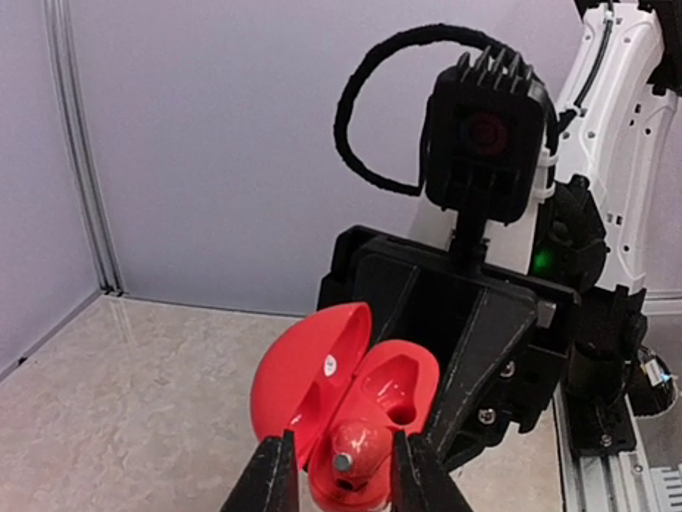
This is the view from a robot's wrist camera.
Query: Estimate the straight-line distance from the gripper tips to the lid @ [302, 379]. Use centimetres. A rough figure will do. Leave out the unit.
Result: 2
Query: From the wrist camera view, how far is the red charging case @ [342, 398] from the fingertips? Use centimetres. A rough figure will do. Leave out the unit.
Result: 3
